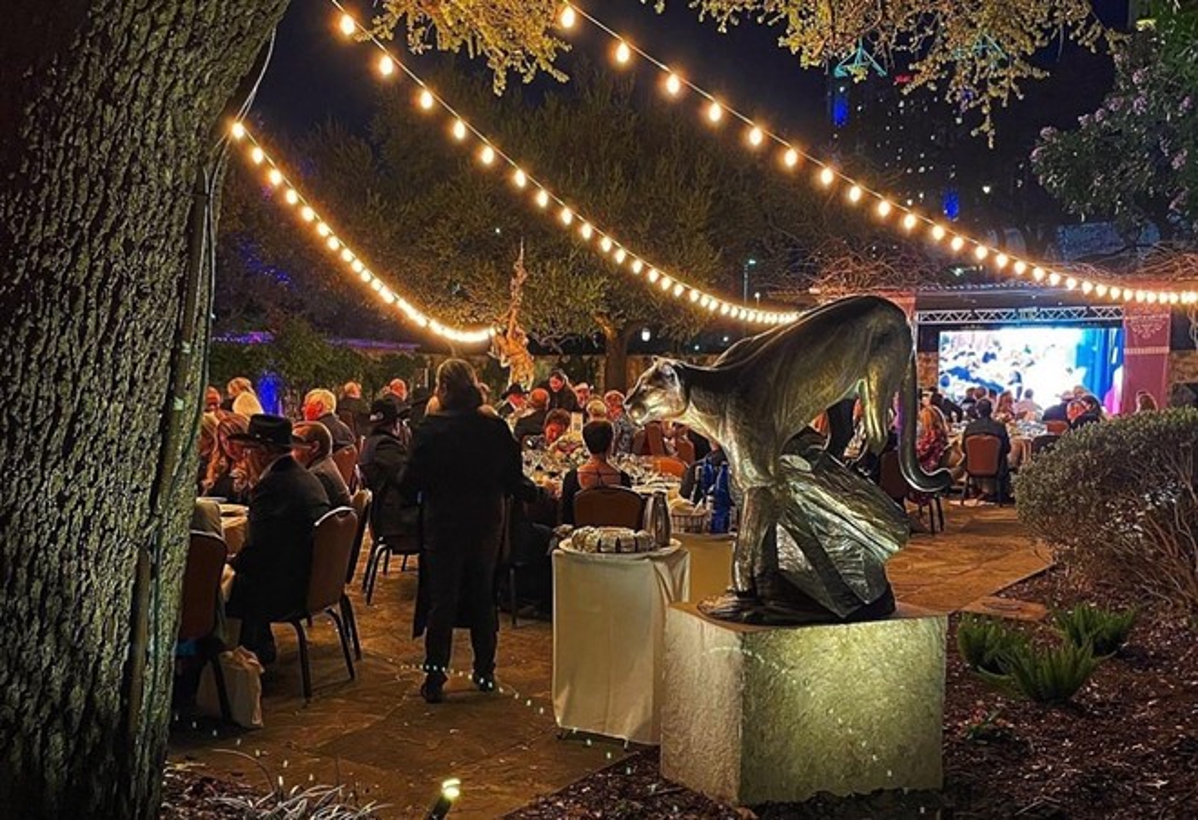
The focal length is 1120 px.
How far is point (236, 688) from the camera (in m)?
4.578
